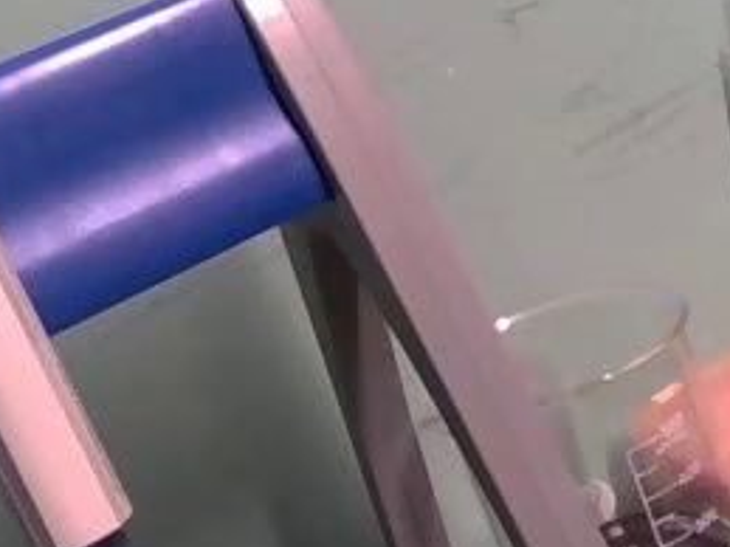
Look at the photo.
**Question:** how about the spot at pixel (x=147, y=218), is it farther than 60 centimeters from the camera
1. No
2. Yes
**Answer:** 1

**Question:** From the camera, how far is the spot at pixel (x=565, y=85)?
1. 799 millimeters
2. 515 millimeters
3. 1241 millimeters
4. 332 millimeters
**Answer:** 2

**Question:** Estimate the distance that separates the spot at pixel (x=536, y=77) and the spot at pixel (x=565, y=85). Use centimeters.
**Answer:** 1.5 centimeters.

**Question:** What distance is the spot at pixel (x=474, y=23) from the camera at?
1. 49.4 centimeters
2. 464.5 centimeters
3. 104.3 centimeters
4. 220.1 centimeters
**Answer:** 1

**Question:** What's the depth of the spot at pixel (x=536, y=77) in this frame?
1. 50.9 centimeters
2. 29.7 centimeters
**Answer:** 1

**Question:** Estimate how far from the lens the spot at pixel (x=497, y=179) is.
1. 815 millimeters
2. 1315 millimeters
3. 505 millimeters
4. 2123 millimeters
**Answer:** 3

